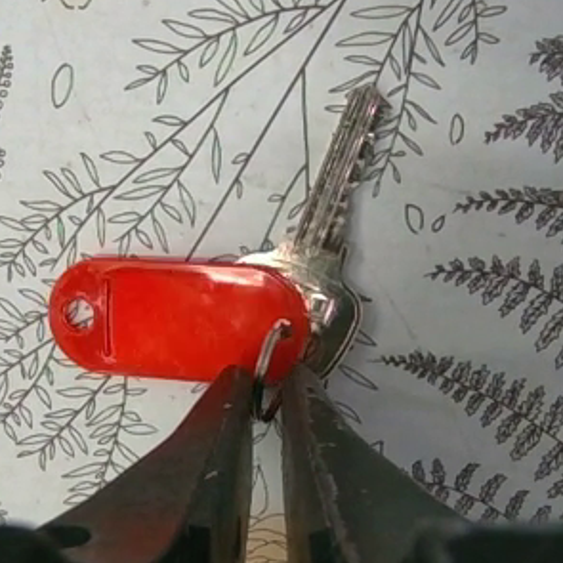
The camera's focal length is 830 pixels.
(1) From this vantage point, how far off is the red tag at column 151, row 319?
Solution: Approximately 148 mm
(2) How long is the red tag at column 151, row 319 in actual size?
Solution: Approximately 49 mm
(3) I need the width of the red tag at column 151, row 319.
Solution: Approximately 21 mm
